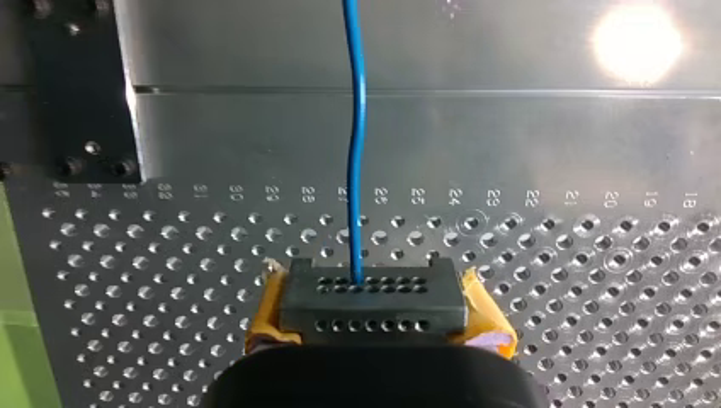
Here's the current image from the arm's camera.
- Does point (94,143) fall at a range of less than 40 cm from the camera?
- Yep
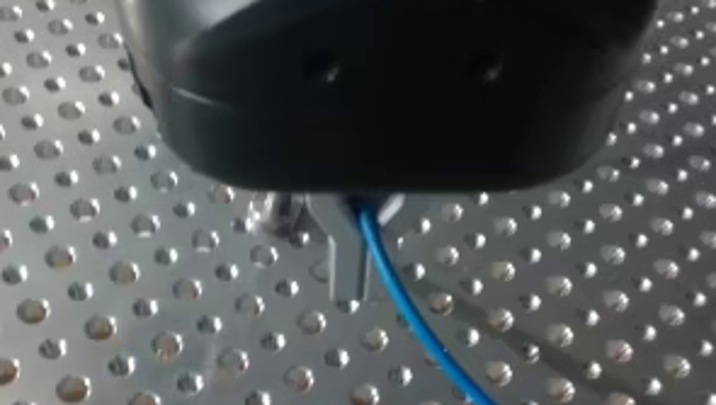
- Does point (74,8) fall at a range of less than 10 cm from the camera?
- Nope
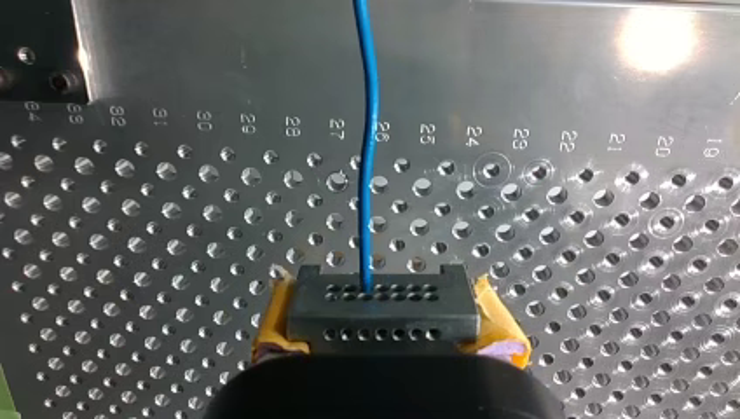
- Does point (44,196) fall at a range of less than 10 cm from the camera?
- Nope
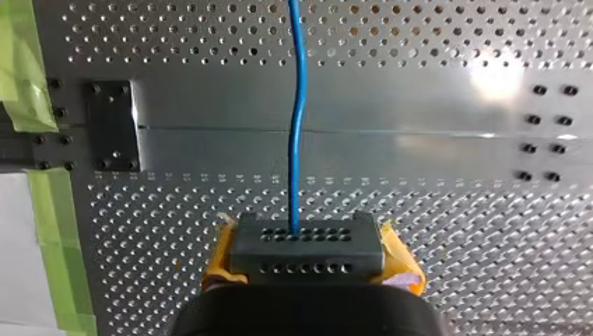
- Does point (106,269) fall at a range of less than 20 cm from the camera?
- Nope
